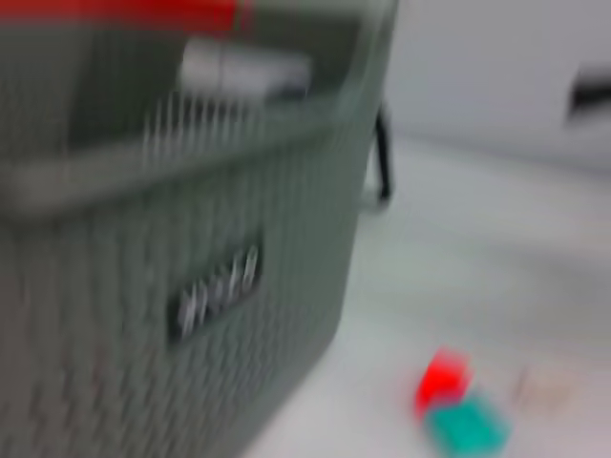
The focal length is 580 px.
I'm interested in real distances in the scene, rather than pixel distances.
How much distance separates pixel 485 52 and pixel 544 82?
94mm

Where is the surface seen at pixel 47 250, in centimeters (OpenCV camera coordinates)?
(-6.5, 0.5, 15.2)

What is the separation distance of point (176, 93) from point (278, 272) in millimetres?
216

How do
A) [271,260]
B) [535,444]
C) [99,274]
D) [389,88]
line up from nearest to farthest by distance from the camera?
[99,274]
[271,260]
[535,444]
[389,88]

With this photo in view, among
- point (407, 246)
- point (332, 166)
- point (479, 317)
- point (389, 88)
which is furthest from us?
point (389, 88)

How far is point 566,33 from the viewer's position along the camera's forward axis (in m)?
0.803

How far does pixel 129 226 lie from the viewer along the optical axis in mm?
176

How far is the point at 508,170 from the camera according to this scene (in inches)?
34.91

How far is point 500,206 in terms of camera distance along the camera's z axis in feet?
2.636

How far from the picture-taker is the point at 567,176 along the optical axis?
0.853 metres

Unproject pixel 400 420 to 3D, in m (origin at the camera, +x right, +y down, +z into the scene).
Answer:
(0.062, 0.115, 0.358)

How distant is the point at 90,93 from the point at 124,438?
0.313 meters

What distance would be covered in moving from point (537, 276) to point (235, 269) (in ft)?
1.451

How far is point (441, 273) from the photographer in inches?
22.52

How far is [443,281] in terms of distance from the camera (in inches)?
21.86

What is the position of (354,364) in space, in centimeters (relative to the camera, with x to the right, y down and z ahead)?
(3.9, 9.3, 40.7)

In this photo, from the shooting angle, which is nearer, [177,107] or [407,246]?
[177,107]

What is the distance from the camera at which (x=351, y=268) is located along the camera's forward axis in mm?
561

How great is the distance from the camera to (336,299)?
0.375 metres

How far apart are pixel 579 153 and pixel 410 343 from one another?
1.782 feet

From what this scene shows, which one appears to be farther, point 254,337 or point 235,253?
point 254,337

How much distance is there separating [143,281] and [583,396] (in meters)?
0.339
